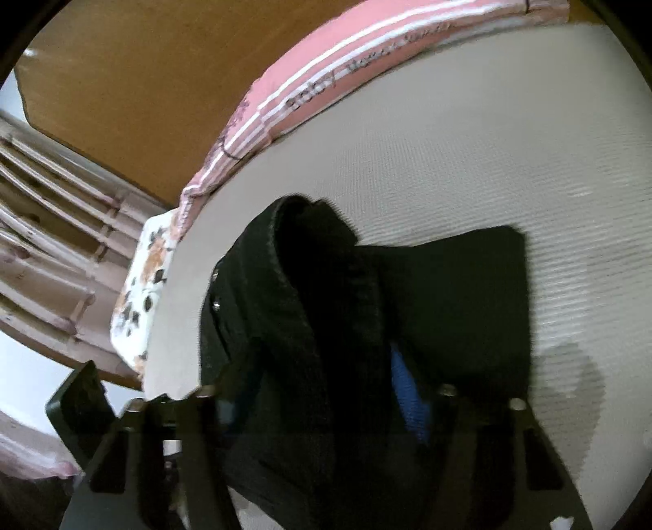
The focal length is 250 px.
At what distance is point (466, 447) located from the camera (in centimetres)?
4.8

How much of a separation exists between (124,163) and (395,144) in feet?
3.812

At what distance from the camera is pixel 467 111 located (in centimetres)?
14.4

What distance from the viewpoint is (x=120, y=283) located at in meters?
0.899

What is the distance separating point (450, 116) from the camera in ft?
0.509

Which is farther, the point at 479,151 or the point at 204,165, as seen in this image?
the point at 204,165

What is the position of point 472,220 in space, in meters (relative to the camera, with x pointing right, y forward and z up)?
(0.081, 0.118, 0.031)

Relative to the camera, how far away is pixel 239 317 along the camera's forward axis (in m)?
0.134

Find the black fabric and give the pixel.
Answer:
(326, 326)

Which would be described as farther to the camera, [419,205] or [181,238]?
[181,238]

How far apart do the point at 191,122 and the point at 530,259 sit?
83.8 centimetres

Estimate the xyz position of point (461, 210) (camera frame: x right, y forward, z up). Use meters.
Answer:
(0.078, 0.126, 0.038)

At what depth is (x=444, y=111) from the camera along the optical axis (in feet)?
0.528

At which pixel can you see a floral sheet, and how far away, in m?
(142, 285), 0.690 m

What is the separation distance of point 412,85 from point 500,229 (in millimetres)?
213

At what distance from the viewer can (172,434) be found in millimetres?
58

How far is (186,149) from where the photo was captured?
0.694 metres

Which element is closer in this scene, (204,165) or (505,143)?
(505,143)

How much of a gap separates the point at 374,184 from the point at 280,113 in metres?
0.268
